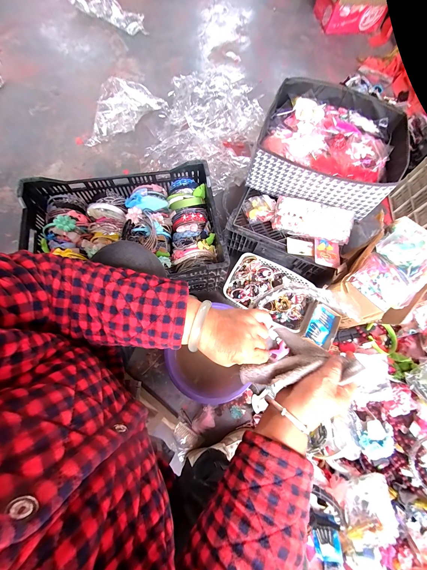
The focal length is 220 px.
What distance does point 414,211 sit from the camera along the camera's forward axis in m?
0.885

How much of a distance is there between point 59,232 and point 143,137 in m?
0.689

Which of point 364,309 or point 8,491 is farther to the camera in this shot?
point 364,309

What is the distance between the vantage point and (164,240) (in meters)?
0.726

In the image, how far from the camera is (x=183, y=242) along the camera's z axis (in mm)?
727

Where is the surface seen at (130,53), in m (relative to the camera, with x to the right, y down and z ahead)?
(-0.494, -1.383, 1.308)

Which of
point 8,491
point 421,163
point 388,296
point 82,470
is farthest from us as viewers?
point 421,163

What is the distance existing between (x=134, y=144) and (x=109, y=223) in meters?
0.641

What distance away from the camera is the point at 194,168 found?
0.771 m

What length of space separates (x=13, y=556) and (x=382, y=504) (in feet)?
2.884

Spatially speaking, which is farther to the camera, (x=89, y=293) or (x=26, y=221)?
(x=26, y=221)

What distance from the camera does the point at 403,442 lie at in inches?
26.96

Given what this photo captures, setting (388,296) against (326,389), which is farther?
(388,296)

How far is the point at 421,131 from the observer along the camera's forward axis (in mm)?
1095

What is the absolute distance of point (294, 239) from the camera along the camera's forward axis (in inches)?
28.64

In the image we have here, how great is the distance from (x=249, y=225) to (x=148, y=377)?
617 millimetres

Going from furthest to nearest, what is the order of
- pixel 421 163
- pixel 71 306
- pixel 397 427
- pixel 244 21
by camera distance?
pixel 244 21
pixel 421 163
pixel 397 427
pixel 71 306

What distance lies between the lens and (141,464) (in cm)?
23.5

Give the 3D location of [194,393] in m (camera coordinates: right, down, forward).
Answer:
(-0.056, 0.318, 0.640)

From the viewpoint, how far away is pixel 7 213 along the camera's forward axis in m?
0.958

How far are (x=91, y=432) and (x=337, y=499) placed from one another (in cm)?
71.7

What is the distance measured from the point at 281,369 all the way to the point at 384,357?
25.76 inches

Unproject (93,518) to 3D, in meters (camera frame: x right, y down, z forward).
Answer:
(-0.088, 0.172, 0.161)
